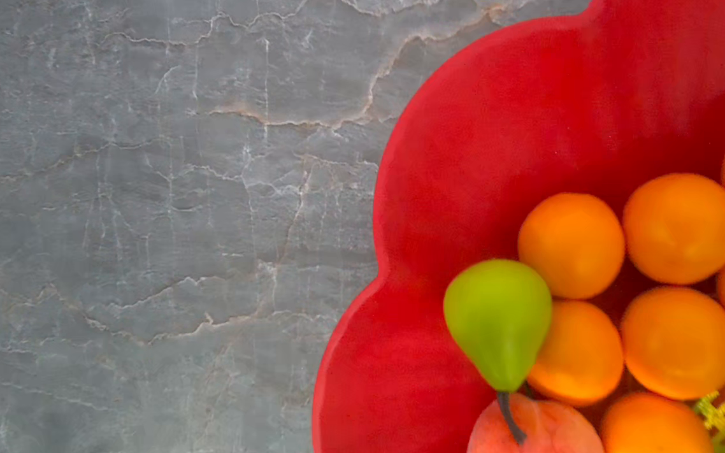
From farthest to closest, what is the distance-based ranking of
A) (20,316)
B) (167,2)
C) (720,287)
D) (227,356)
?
(20,316)
(167,2)
(227,356)
(720,287)

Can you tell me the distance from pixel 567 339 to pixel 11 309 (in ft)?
0.96

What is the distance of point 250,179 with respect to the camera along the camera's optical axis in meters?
0.21

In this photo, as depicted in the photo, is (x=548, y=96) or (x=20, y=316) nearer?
(x=548, y=96)

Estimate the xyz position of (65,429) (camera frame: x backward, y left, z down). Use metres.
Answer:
(-0.247, 0.154, 0.101)

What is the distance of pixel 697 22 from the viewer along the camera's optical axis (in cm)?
11.1

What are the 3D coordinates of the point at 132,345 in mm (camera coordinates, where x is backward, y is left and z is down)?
(-233, 113, 57)

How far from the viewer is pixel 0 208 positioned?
276mm

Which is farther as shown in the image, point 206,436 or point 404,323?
point 206,436

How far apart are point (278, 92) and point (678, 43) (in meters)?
0.16

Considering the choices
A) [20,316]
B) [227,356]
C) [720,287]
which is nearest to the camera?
[720,287]

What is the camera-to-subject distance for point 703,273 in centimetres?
11.3

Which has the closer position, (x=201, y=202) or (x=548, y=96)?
(x=548, y=96)

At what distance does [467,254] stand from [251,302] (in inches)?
4.38

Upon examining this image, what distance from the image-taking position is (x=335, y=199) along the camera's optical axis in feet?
0.64

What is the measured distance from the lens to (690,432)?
10.9cm

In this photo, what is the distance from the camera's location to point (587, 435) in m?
0.11

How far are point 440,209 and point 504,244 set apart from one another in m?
0.03

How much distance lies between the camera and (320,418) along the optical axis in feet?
0.42

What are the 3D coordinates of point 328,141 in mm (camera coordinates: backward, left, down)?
(-197, 13, -35)

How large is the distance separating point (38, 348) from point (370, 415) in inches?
8.52

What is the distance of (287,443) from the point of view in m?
0.19

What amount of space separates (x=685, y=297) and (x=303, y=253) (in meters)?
0.15
